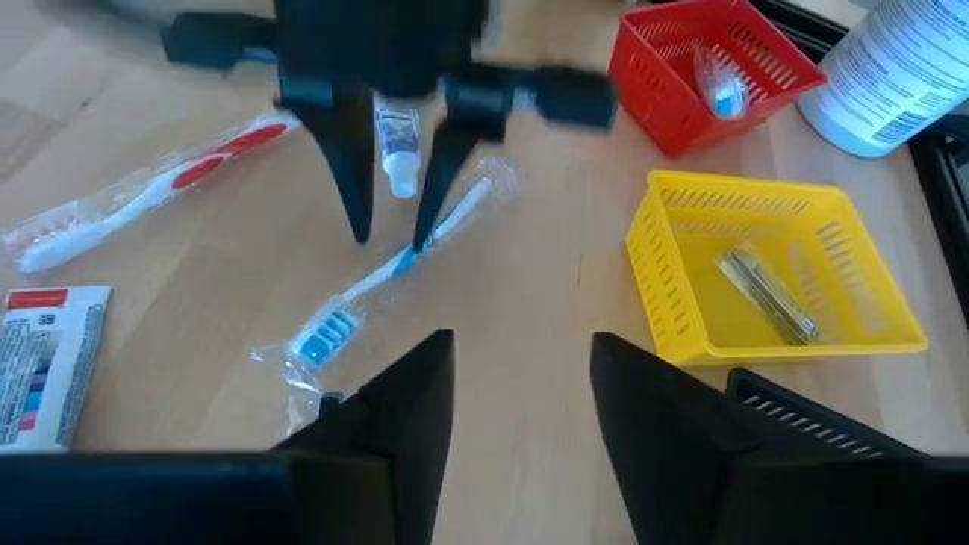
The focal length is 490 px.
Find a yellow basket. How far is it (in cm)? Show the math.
Position in the image: (848, 327)
Endpoints: (633, 272), (880, 254)
Span in the image = √((880 − 633)² + (272 − 254)²) = 248 px
Real span ≈ 15.6 cm
Depth = focal length × real span / span in the image = 490 × 15.6 / 248 = 30.8 cm
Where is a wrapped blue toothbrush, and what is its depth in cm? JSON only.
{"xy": [373, 288], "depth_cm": 26.7}
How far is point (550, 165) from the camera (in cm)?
34.8
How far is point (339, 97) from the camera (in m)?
0.198
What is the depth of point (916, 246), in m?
0.414
